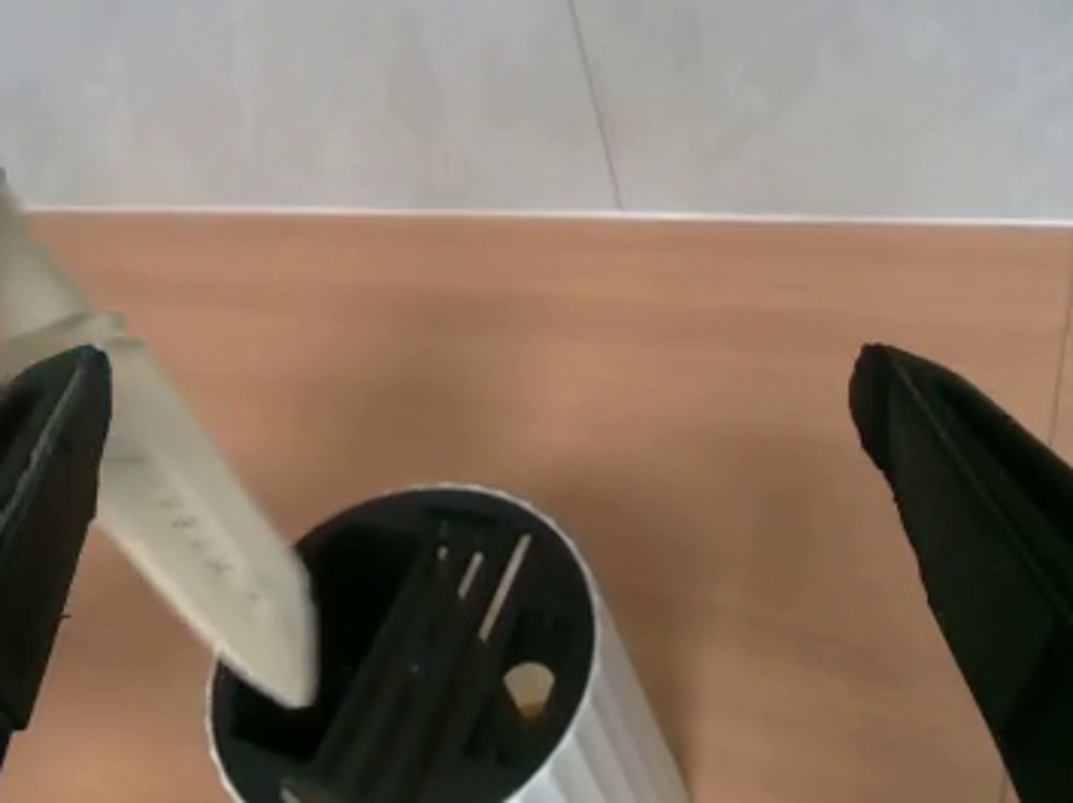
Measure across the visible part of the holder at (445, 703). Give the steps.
Real size ≈ 16.2 cm
Edges: (207, 703), (647, 703)
Size in the image = 647 − 207 = 440 px
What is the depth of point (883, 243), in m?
0.67
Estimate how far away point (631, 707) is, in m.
0.37
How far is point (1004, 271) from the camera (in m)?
0.61
